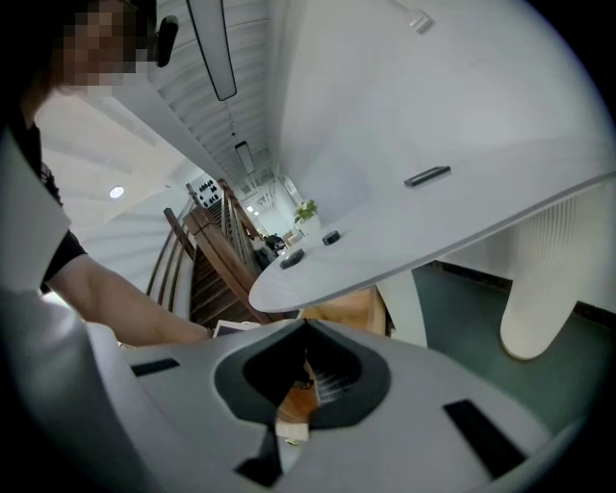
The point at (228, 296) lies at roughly 5.6 feet from the camera.
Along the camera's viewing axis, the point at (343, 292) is 0.6 feet out.
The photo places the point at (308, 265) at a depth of 1.1 feet.
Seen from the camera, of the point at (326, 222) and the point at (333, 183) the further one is the point at (326, 222).
